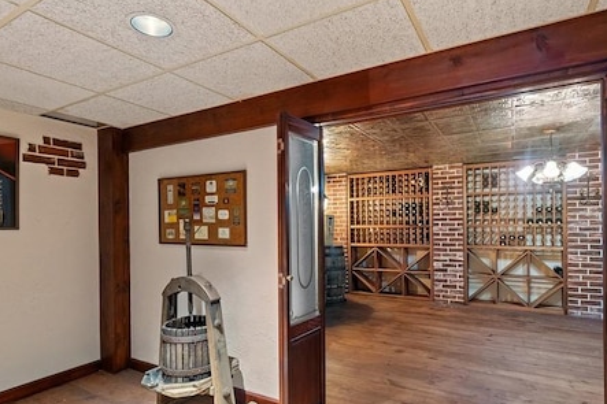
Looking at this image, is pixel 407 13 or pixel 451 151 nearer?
pixel 407 13

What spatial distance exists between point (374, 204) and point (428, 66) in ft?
17.1

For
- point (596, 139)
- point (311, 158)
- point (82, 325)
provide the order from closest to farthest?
1. point (311, 158)
2. point (82, 325)
3. point (596, 139)

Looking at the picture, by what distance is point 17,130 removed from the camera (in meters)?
3.11

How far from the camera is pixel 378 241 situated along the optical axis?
709 centimetres

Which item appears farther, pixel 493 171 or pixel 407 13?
pixel 493 171

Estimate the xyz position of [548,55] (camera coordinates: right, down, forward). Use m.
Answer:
(1.20, -0.71, 1.76)

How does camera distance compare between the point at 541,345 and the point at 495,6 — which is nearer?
the point at 495,6

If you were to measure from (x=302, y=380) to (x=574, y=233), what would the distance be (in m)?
5.01

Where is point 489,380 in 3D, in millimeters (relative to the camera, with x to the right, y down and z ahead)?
(1674, 1599, 3088)

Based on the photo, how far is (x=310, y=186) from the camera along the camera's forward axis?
8.59 ft

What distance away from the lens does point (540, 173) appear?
429 cm

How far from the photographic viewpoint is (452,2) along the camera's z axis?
157cm

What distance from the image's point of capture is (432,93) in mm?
2077

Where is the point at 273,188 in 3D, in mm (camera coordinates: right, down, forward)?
(-226, -99, 2823)

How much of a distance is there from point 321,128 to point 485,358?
2939 mm

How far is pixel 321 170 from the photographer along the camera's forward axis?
272cm

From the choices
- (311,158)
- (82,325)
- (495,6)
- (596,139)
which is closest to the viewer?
(495,6)

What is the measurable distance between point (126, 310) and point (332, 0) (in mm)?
3357

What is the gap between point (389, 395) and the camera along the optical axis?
2876mm

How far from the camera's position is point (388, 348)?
4002mm

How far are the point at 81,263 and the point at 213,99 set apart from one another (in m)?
2.07

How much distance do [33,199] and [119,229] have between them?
0.72 meters
